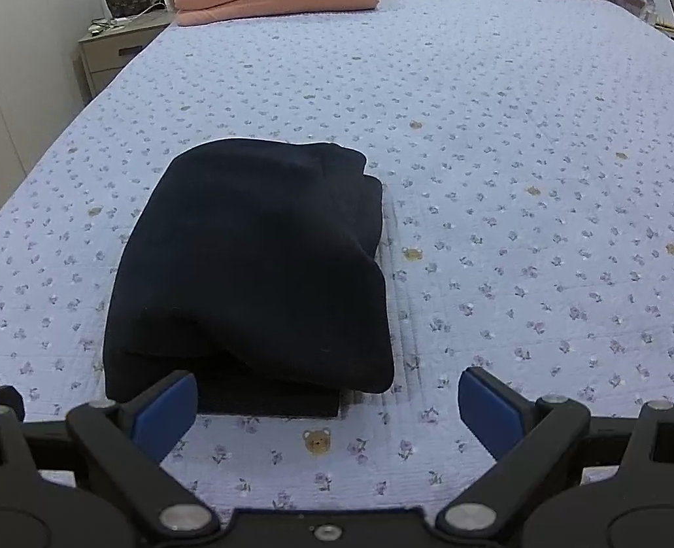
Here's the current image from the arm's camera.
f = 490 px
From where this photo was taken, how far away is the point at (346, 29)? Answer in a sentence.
The point at (346, 29) lies at roughly 1104 mm from the camera.
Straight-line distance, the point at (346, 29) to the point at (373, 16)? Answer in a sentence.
The distance from the point at (346, 29) to the point at (373, 16) is 158 mm.
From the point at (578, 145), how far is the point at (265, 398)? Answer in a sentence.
The real-world distance between the point at (578, 145) and the point at (265, 398) is approximately 587 mm.
